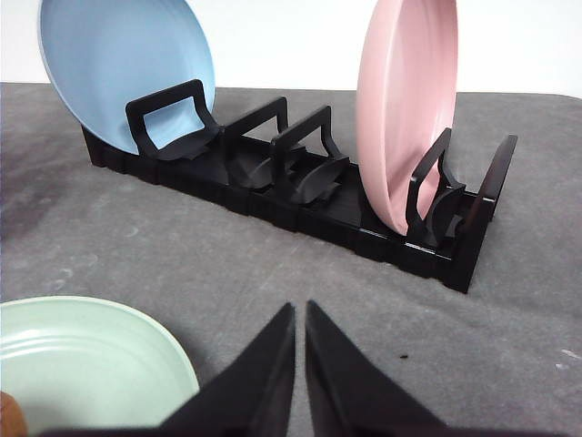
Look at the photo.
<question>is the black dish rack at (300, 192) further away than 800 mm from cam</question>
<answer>No</answer>
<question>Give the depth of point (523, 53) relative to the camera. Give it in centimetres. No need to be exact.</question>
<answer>Depth: 66 cm.</answer>
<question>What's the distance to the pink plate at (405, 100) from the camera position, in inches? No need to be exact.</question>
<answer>I'd say 14 in.</answer>
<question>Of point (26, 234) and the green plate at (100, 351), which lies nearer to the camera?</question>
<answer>The green plate at (100, 351), by the look of it.</answer>
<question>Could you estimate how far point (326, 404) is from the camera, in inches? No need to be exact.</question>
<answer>3 in or so.</answer>
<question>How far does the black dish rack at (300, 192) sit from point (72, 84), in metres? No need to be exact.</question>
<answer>0.23 m</answer>
